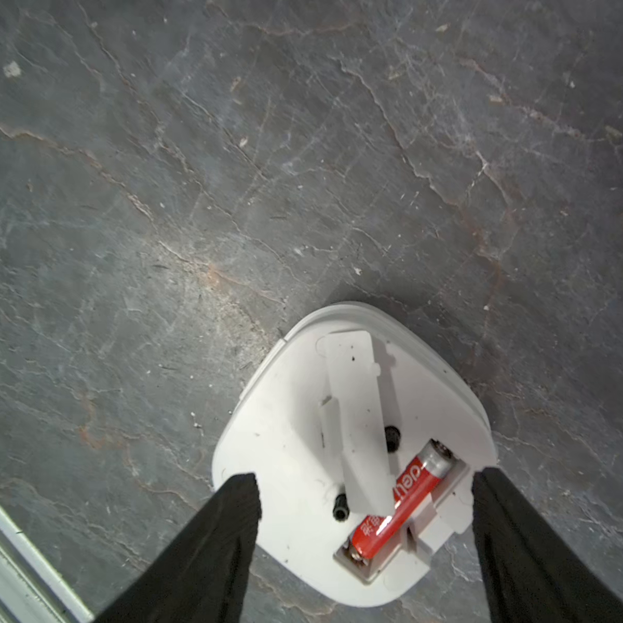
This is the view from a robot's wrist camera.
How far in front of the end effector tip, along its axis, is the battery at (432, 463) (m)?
0.024 meters
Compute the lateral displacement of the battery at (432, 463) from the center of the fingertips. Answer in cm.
right: 2.3 centimeters
